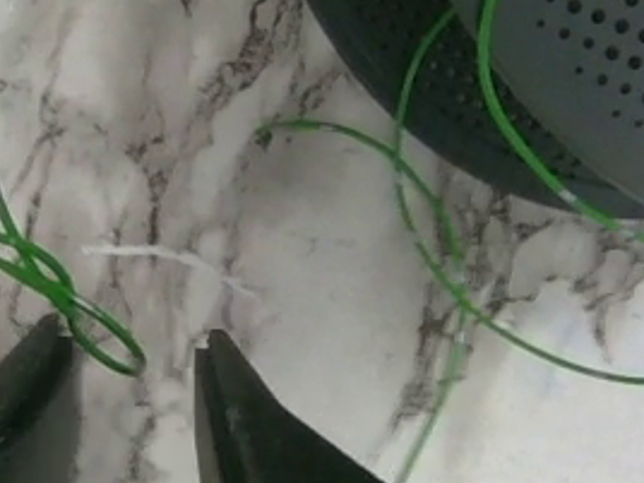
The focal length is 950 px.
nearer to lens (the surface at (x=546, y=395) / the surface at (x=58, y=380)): The surface at (x=58, y=380).
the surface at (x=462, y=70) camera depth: 226 mm.
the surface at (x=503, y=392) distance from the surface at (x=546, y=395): 12 mm.
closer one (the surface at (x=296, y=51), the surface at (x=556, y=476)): The surface at (x=296, y=51).
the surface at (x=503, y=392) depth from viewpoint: 244 mm.
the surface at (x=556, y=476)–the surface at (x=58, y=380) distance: 158 mm.
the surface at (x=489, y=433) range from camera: 245 mm.
